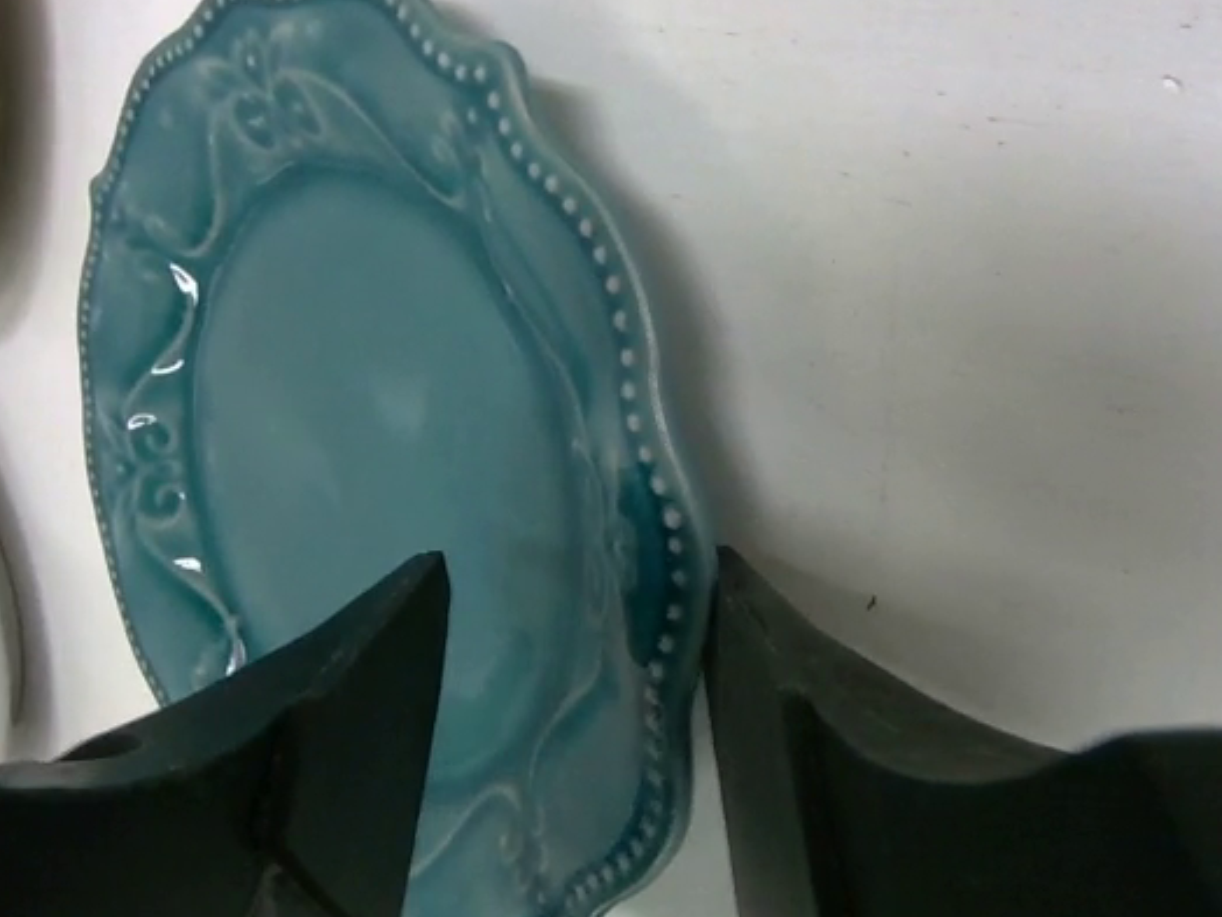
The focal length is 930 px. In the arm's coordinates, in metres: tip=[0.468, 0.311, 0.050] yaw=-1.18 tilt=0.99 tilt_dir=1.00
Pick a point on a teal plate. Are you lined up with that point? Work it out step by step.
Teal plate: at (364, 332)
Going straight down, the gripper lands at: (575, 568)
Gap right in the picture ≈ -0.054 m
Gap up in the picture ≈ 0.039 m
Picture right, in the arm's axes = (cos(yaw), sin(yaw)) = (cos(-1.18), sin(-1.18)) = (0.381, -0.925)
Picture up, in the arm's axes = (-sin(yaw), cos(yaw)) = (0.925, 0.381)
Move = gap right · picture right + gap up · picture up = -0.054 · (0.381, -0.925) + 0.039 · (0.925, 0.381) = (0.016, 0.065) m
New position = tip + move = (0.468, 0.311) + (0.016, 0.065) = (0.484, 0.376) m
Length of the move = √(0.016² + 0.065²) = 0.067 m
Lined up (within 0.02 m)? 0.067 ≥ 0.02, so no
